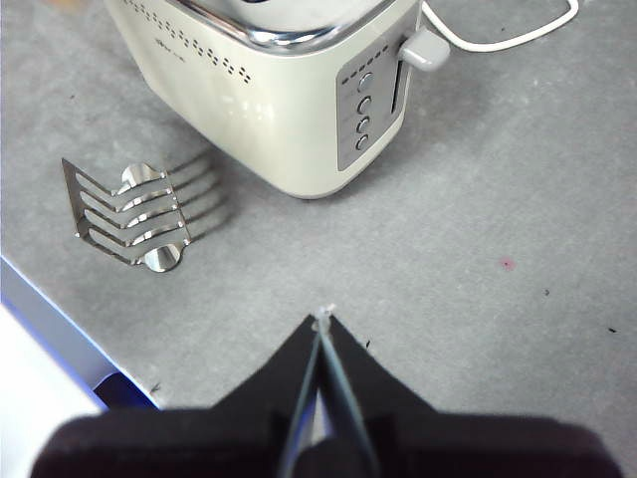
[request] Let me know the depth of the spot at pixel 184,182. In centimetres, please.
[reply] Depth: 41.9 cm.
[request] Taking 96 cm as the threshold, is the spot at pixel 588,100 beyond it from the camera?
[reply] no
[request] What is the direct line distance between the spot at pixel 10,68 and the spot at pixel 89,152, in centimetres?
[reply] Around 16.6 cm.
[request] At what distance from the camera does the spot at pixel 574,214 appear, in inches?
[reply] Roughly 15.4 in from the viewpoint.
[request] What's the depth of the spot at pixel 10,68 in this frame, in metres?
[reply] The camera is 0.493 m from the spot at pixel 10,68.
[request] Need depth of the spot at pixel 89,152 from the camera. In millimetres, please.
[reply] Somewhere near 439 mm.
